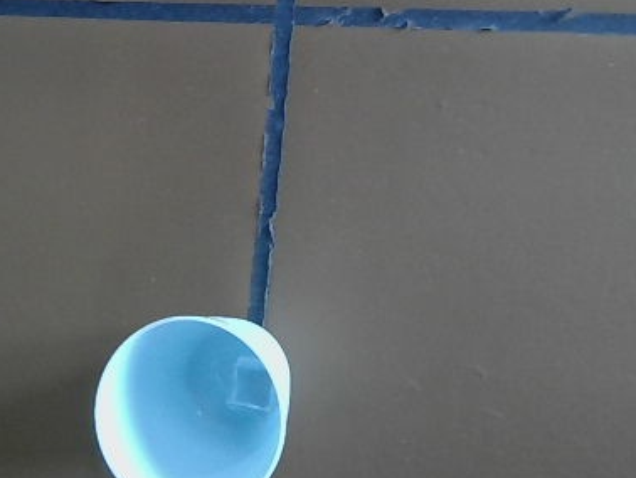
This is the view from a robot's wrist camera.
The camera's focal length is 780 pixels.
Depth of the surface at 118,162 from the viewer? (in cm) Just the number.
39.2

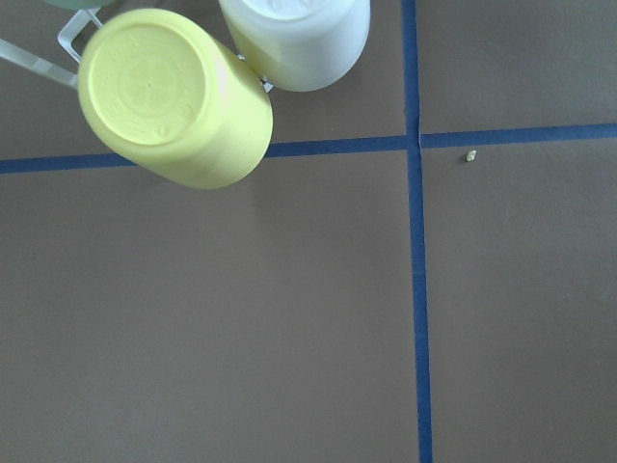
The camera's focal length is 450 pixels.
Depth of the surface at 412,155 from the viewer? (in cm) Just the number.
31.7

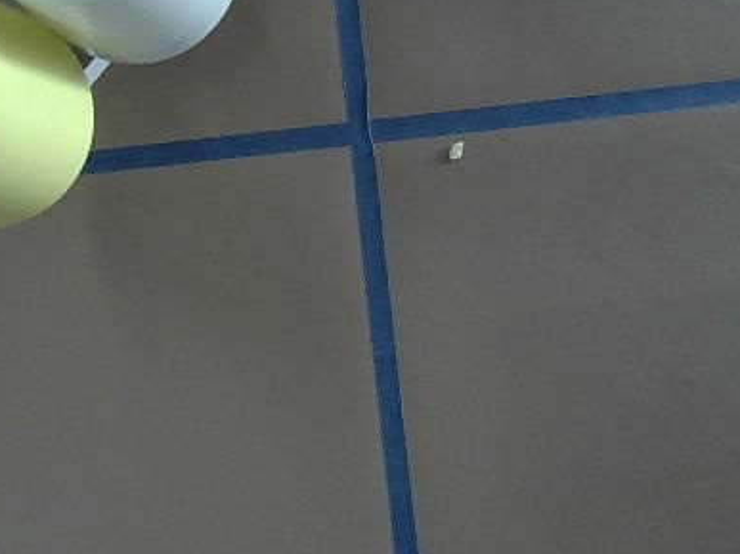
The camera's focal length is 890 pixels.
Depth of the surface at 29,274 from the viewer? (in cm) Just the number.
36.9

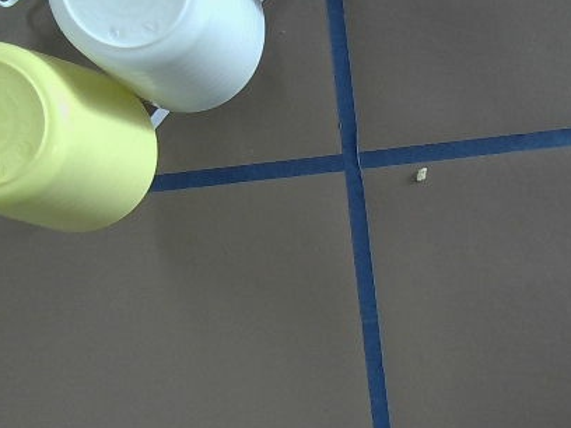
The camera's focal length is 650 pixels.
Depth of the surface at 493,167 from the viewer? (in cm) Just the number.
36.7

